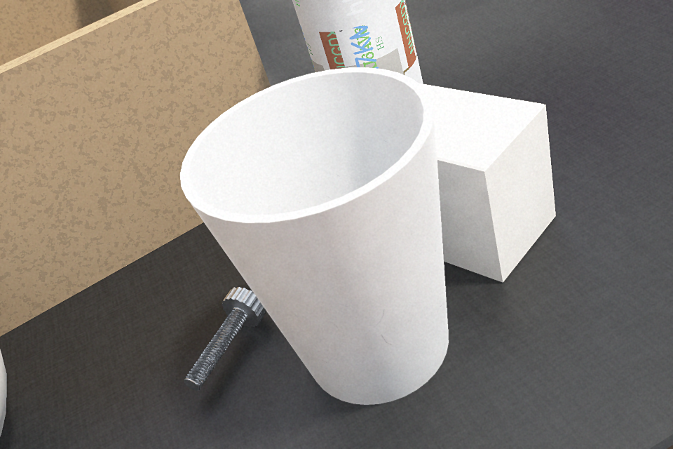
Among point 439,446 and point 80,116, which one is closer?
point 439,446

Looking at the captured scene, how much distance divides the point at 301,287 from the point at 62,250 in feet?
0.63

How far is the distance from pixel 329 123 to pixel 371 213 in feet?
0.25

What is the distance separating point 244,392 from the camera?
0.29m

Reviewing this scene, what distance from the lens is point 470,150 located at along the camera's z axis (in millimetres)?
268

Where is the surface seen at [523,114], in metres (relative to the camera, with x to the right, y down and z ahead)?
(0.075, -0.044, 0.277)

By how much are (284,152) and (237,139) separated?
21mm

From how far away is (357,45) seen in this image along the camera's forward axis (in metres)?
0.33

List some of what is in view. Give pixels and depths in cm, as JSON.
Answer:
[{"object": "bolt", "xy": [238, 316], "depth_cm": 30.5}]

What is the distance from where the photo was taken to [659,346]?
25.1 cm

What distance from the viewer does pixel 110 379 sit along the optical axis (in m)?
0.31

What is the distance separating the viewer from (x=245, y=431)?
0.892ft

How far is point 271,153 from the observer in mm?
263

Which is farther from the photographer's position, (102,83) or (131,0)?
(131,0)

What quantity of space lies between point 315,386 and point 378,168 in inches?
3.60

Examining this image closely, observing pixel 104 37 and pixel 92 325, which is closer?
pixel 104 37

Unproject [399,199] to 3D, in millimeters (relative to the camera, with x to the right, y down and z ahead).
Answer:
(18, -7, 201)

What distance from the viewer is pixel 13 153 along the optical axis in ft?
1.05
